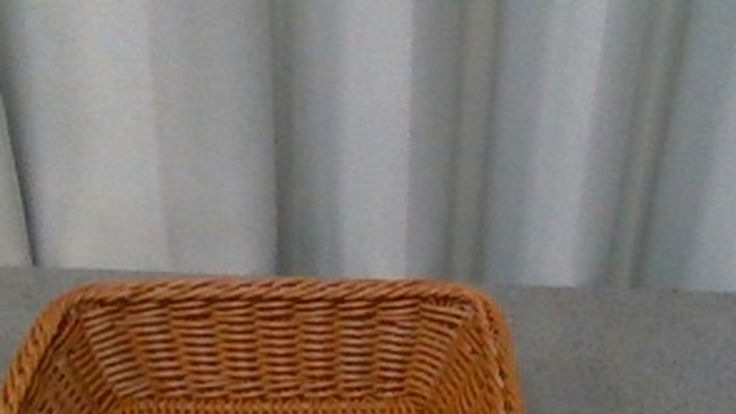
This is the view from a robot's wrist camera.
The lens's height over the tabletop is 0.347 metres.
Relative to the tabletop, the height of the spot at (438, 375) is 0.033 metres.
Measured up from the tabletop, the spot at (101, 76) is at 0.142 metres.
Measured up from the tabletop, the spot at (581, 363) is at 0.000 metres.
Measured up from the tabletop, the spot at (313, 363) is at 0.033 metres.
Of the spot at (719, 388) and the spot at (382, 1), the spot at (719, 388) is lower.
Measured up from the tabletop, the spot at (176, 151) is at 0.096 metres.
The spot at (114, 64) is 0.151 metres above the tabletop.
